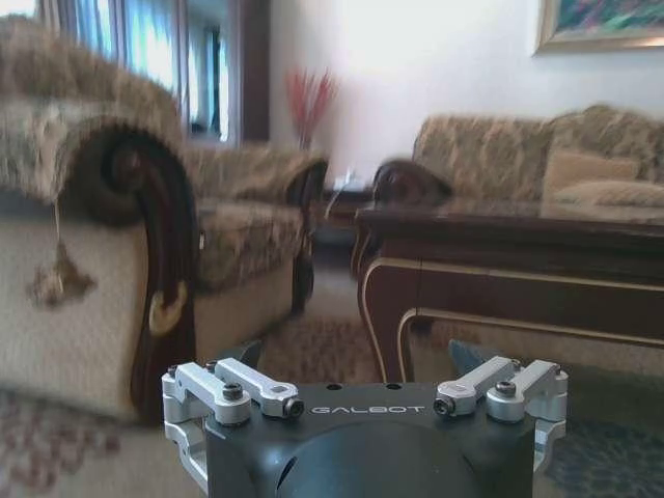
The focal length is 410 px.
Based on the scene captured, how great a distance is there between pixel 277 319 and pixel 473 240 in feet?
3.053

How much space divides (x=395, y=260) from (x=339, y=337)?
0.748 metres

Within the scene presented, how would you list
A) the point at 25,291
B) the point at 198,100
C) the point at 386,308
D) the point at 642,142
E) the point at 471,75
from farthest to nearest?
1. the point at 198,100
2. the point at 471,75
3. the point at 642,142
4. the point at 25,291
5. the point at 386,308

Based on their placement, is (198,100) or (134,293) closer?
(134,293)

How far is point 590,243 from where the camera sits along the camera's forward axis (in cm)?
67.0

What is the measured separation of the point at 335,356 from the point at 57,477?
0.775 metres

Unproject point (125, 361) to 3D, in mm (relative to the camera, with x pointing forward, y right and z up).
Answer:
(833, -426, -220)

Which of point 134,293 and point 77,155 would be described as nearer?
point 77,155

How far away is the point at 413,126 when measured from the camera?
2814 millimetres

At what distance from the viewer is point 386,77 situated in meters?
2.820

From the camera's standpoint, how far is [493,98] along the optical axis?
8.662ft

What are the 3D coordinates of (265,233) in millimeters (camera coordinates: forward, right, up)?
(1175, -195, 58)

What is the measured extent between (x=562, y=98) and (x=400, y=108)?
1.007 meters

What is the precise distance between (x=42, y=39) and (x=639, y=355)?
86.09 inches

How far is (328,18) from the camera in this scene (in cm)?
287.4

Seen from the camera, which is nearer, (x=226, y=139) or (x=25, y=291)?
(x=25, y=291)

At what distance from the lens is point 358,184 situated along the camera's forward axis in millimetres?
2155

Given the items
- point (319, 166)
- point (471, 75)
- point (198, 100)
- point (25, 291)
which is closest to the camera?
point (25, 291)

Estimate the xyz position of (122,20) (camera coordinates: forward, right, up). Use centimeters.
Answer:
(293.4, -152.2, 169.5)

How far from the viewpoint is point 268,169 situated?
154.3cm

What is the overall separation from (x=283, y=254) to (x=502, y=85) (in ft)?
6.885

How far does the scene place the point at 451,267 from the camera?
2.516 ft

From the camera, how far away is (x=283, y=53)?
300.8cm
